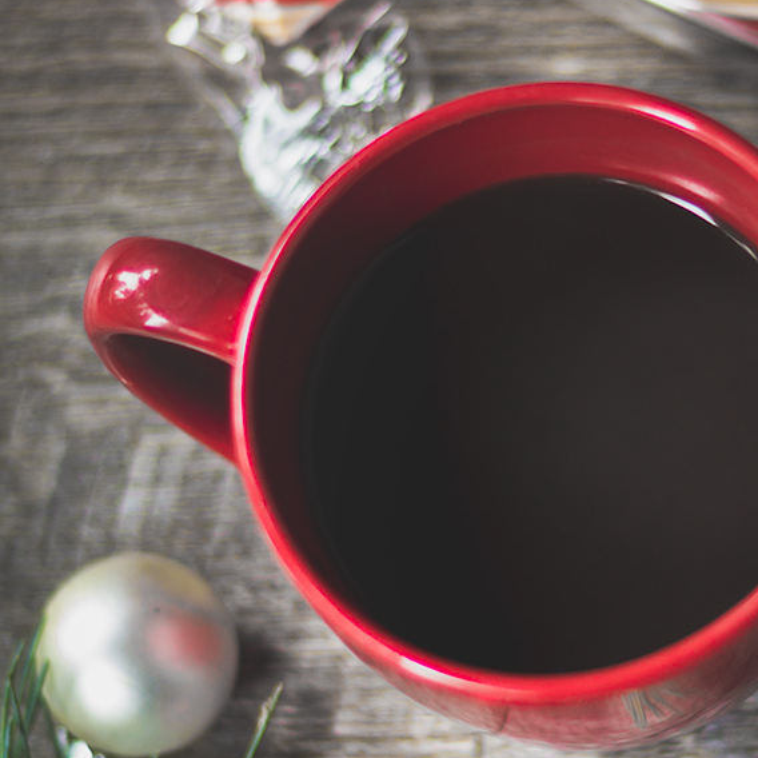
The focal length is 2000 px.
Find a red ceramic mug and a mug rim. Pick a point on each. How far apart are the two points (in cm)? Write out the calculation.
Red ceramic mug: at (347, 224), depth ~ 29.6 cm
Mug rim: at (665, 654), depth ~ 25.7 cm
Difference across the image ~ 7.5 cm
Depth difference = 29.6 - 25.7 = 3.9 cm
Straight-line distance = sqrt(difference across the image**2 + depth difference**2) = sqrt(7.5**2 + 3.9**2) = 8.5 cm
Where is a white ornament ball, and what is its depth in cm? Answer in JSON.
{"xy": [136, 655], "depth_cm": 32.4}
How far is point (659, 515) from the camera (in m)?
0.295
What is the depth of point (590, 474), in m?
0.299
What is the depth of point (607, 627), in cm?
29.0
